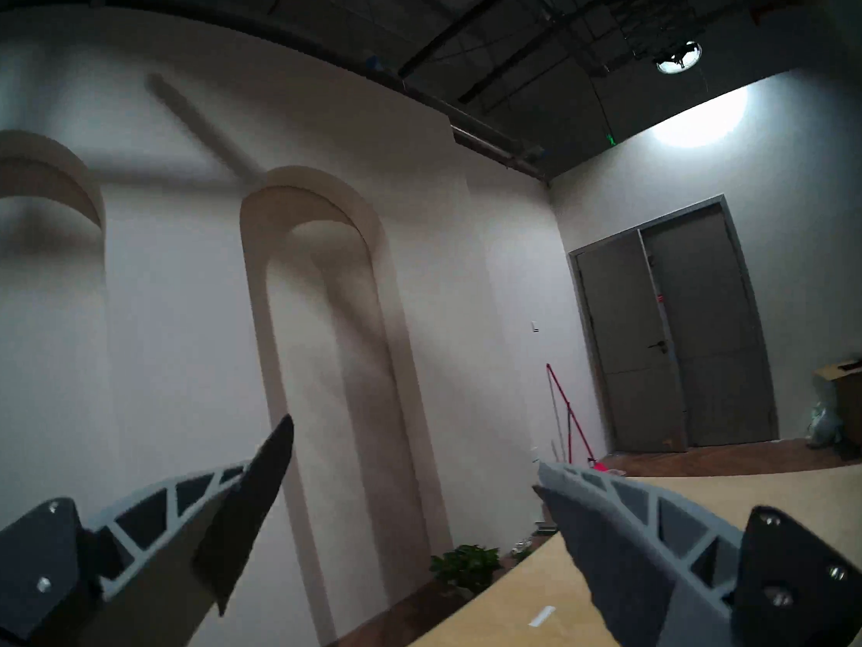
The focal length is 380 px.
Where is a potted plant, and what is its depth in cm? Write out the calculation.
Pixel: (464, 569)
Edges: (439, 581), (498, 559)
Size in pixels = √((498 - 439)² + (581 - 559)²) = 63 px
Physical size ≈ 28.5 cm
Distance from the camera = focal length × physical size / size in pixels = 380 × 28.5 / 63 = 171.9 cm
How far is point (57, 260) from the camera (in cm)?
115.9
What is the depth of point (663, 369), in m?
3.248
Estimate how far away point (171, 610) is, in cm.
6.2
